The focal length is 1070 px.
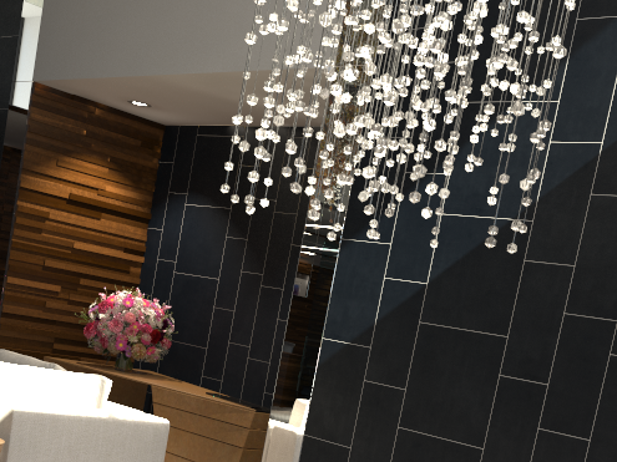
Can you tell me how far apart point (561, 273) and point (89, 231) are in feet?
16.3

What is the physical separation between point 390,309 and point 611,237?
1.28 metres

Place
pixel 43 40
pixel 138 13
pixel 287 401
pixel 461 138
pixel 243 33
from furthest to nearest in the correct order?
1. pixel 43 40
2. pixel 138 13
3. pixel 243 33
4. pixel 287 401
5. pixel 461 138

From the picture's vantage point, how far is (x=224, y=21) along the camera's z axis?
721cm

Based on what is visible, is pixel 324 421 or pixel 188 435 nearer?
pixel 324 421

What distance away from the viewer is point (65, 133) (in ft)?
29.3

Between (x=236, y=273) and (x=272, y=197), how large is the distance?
2.15 ft

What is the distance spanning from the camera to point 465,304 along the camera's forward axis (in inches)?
216

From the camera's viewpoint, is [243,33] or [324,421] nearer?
[324,421]

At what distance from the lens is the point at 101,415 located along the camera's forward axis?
18.9 feet

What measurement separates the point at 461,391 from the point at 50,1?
4942 mm

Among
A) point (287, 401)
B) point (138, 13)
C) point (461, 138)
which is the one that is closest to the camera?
point (461, 138)

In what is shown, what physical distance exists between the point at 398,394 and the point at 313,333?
0.73 meters

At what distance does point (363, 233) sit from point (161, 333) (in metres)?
2.84

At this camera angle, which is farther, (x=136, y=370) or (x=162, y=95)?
(x=136, y=370)

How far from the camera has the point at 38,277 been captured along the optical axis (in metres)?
8.80

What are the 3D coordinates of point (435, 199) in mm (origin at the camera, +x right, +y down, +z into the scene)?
(654, -146, 5762)

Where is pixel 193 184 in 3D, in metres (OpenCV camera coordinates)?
(-0.95, -0.36, 9.21)

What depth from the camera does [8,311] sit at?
859cm

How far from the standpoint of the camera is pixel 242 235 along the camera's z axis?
8.69 m

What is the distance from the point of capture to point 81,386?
590 cm

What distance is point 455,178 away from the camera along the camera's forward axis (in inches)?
225

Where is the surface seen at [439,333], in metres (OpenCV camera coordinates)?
(0.67, 0.52, 5.56)
